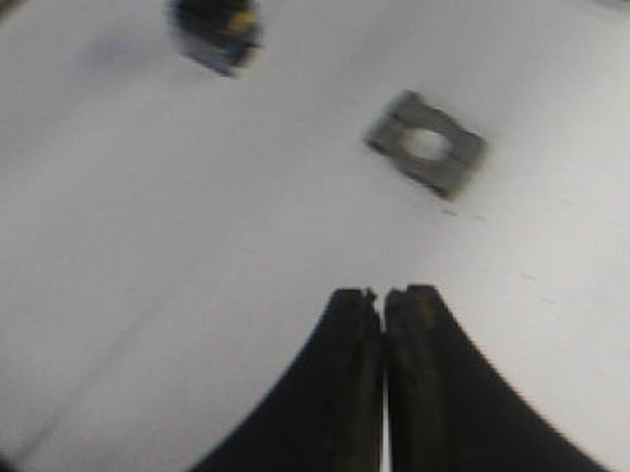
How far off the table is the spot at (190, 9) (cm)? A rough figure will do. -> 4 centimeters
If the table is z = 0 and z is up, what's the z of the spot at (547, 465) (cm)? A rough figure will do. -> 29 centimeters
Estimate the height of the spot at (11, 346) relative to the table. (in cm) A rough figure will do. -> 0 centimeters
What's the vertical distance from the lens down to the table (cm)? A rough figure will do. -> 37 centimeters
